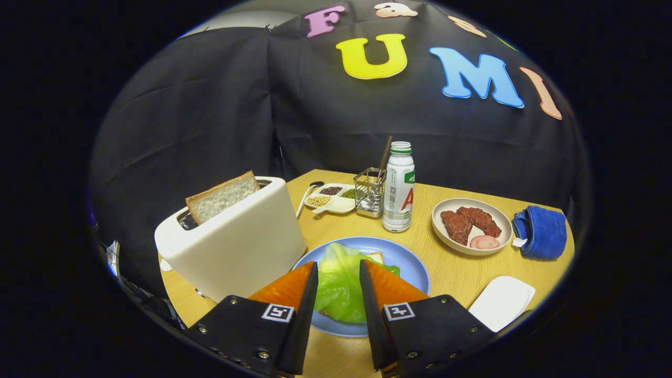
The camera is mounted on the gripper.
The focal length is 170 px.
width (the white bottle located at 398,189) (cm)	6
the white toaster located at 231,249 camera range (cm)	15
